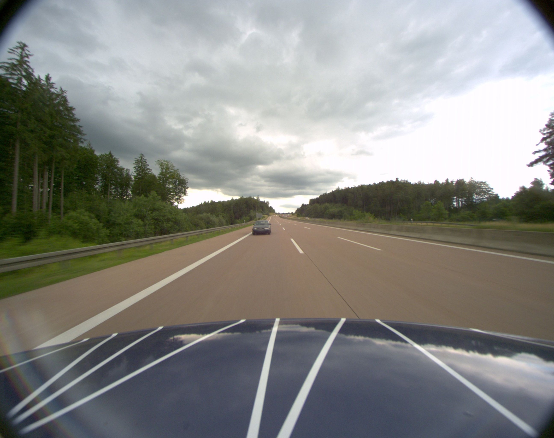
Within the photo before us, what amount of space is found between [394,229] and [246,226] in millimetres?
26634

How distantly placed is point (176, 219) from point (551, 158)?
107155 mm

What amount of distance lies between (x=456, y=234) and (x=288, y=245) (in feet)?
29.1

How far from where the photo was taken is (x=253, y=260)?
25.5ft

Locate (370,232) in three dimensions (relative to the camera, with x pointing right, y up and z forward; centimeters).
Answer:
(907, -107, 1914)

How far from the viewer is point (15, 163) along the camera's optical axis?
37.4 metres

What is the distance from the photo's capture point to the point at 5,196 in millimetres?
34082

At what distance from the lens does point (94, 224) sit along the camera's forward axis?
3463 cm

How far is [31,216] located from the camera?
3184 centimetres

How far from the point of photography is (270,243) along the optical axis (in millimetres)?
12944

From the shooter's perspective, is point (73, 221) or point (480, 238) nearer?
point (480, 238)

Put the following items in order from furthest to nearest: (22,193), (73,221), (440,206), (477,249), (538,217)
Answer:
(440,206)
(538,217)
(22,193)
(73,221)
(477,249)

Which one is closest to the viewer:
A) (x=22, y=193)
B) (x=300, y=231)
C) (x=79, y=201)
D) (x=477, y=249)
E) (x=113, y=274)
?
(x=113, y=274)

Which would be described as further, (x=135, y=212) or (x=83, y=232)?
(x=135, y=212)

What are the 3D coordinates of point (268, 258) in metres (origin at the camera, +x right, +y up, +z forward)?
(-0.41, -1.56, 8.23)

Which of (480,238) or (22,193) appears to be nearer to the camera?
(480,238)

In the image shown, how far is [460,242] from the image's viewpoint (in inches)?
385

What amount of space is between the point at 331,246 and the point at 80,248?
46.3 feet

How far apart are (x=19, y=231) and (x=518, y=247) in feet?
183

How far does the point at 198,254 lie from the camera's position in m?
9.61

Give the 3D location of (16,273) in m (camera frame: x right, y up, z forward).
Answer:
(-6.30, -1.26, 4.69)

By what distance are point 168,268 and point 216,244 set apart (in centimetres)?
617

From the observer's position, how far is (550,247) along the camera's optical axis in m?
6.61
